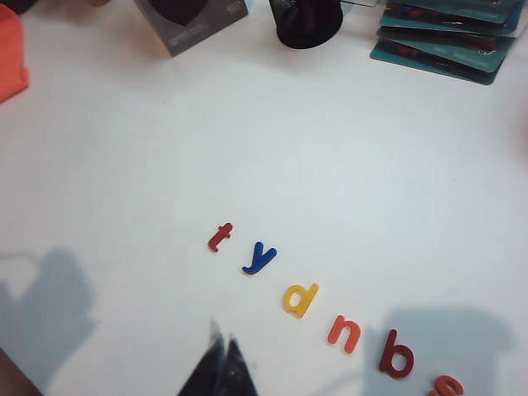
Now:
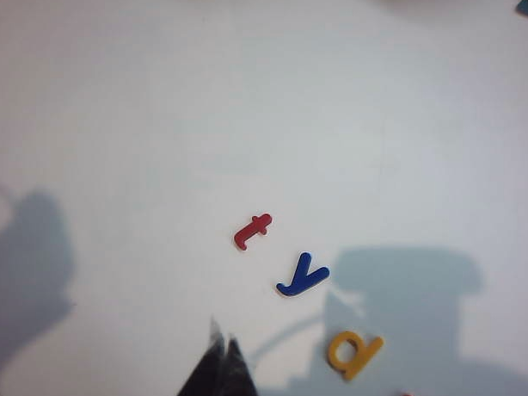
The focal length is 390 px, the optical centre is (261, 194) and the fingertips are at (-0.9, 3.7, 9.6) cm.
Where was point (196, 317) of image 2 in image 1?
[190, 312]
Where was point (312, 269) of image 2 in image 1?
[264, 251]
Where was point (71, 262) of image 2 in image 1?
[91, 293]
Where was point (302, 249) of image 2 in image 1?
[256, 240]
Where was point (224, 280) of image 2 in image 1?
[205, 275]
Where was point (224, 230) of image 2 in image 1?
[200, 241]
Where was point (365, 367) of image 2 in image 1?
[309, 305]
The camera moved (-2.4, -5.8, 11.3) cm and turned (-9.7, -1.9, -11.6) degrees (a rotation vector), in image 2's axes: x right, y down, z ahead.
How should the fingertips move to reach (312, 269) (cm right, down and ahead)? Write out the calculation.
Match in image 1: (264, 251)
Lens distortion: small
Without the rotation = (264, 251) rotated by (9.7, 1.9, 11.6) degrees = (272, 186)
Shift in y = 186 - 269 = -83 px
Pixels from centre = 186 - 194 = -8 px
Depth = (focal length * move down - pixels from centre * move ahead) / shift = (390 * (-5.8) - (-8) * 11.3) / (-83) = (-2262 - (-90.4)) / (-83) = -2171.6 / (-83) = 26.2 cm
Right of the camera = (x - centre x) * depth / focal length = (312 - 261) * 26.2 / 390 = 3.4 cm
Down from the camera = (y - centre y) * depth / focal length = (269 - 194) * 26.2 / 390 = 5.0 cm
From the fingertips = (right, down, depth) - fingertips = (3.4, 5.0, 26.2) - (-0.9, 3.7, 9.6) = (4.3, 1.3, 16.6) cm
Between the fingers? no
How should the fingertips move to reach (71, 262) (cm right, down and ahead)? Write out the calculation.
Match in image 1: (91, 293)
Lens distortion: small
Without the rotation = (91, 293) rotated by (9.7, 1.9, 11.6) degrees = (100, 191)
Shift in y = 191 - 262 = -71 px
Pixels from centre = 191 - 194 = -3 px
Depth = (focal length * move down - pixels from centre * move ahead) / shift = (390 * (-5.8) - (-3) * 11.3) / (-71) = (-2262 - (-33.9)) / (-71) = -2228.1 / (-71) = 31.4 cm
Right of the camera: about -15.1 cm
Down from the camera: about 5.5 cm
From the fingertips = (right, down, depth) - fingertips = (-15.1, 5.5, 31.4) - (-0.9, 3.7, 9.6) = (-14.2, 1.8, 21.8) cm
Between the fingers? no
